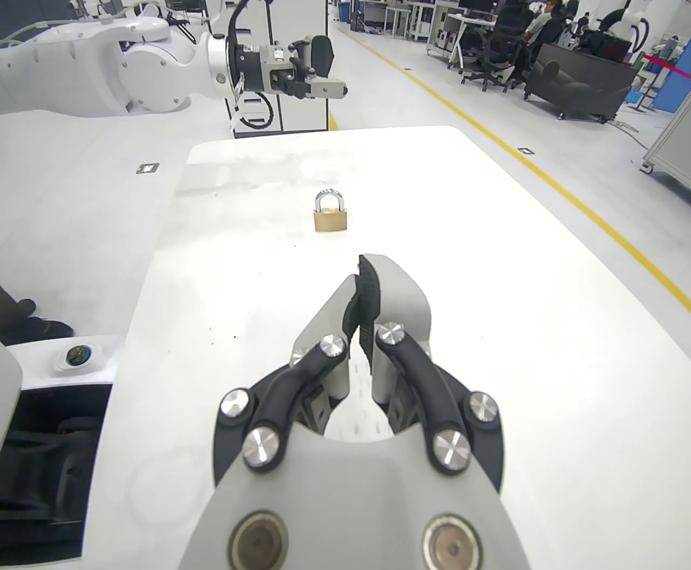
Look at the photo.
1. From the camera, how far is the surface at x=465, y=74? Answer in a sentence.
The surface at x=465, y=74 lies at roughly 386.7 cm from the camera.
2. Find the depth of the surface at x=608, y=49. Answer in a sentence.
Measured from the camera, the surface at x=608, y=49 is 262.3 cm away.
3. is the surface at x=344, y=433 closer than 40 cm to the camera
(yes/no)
yes
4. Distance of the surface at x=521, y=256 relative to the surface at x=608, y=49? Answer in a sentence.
Going straight from the surface at x=608, y=49 to the surface at x=521, y=256 covers 438.7 cm.
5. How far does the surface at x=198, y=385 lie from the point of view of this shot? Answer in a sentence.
The distance between the camera and the surface at x=198, y=385 comes out to 23.1 cm.
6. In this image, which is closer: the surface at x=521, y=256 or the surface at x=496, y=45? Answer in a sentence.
In the comparison between the surface at x=521, y=256 and the surface at x=496, y=45, the closer to the camera is the surface at x=521, y=256.
